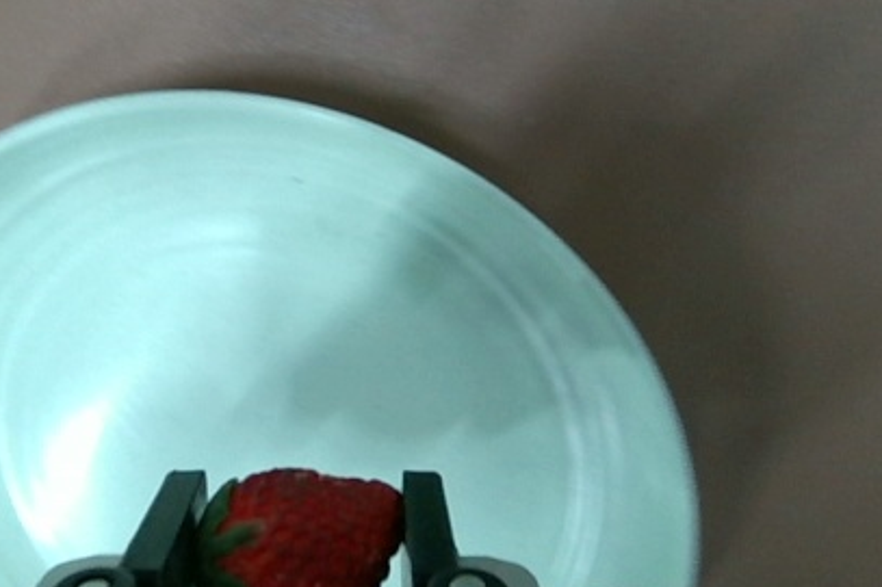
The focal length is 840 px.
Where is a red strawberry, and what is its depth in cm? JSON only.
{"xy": [295, 544], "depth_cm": 13.3}
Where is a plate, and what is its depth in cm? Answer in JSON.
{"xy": [232, 284], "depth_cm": 19.0}
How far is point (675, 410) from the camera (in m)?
0.190
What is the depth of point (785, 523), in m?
0.193
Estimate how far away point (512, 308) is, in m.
0.178
